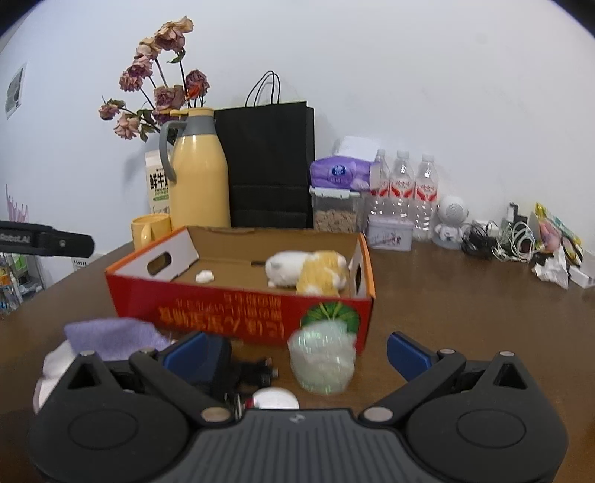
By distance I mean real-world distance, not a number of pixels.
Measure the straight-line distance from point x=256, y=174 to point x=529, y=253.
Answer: 28.8 in.
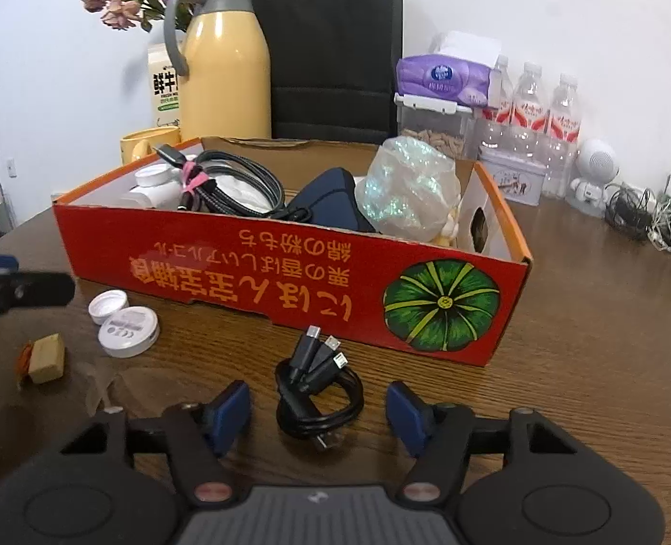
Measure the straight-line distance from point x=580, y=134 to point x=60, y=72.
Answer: 54.0 in.
